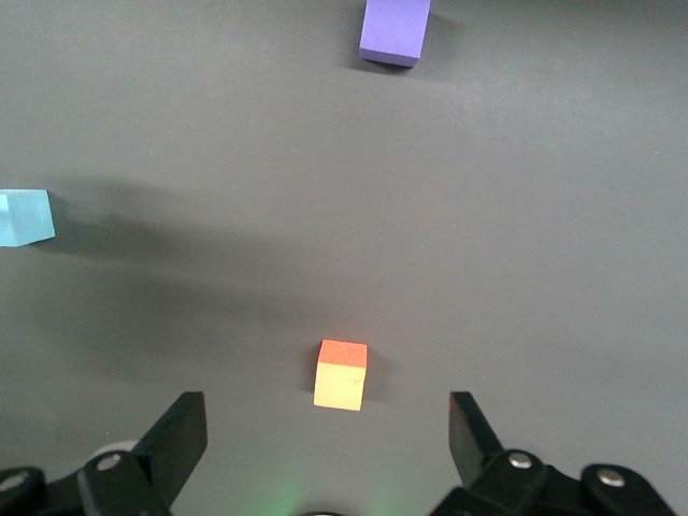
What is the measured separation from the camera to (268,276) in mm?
542

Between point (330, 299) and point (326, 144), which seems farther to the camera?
point (330, 299)

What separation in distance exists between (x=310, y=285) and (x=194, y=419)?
0.400 m

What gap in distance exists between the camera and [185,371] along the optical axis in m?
0.587

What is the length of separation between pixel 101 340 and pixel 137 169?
0.251 metres

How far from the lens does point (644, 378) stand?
1.810 feet

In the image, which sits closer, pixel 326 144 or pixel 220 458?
pixel 326 144

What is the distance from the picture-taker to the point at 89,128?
1.648 feet

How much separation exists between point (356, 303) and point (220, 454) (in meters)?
0.320

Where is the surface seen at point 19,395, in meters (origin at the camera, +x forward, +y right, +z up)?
(0.614, -0.487, -0.202)

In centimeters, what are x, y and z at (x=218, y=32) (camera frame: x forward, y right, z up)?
(46.5, -14.4, 25.6)

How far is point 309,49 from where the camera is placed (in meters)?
0.466

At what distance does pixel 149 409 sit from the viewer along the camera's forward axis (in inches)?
23.93

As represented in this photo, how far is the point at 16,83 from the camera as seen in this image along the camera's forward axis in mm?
493

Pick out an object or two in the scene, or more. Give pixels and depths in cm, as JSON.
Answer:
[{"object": "blue block", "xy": [25, 217], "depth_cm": 49.9}, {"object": "purple block", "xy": [393, 29], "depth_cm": 40.4}, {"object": "orange block", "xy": [341, 374], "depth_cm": 51.0}]

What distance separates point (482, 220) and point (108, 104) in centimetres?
47.2

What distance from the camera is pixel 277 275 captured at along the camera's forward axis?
54.0 centimetres

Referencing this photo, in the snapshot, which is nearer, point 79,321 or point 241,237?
point 241,237
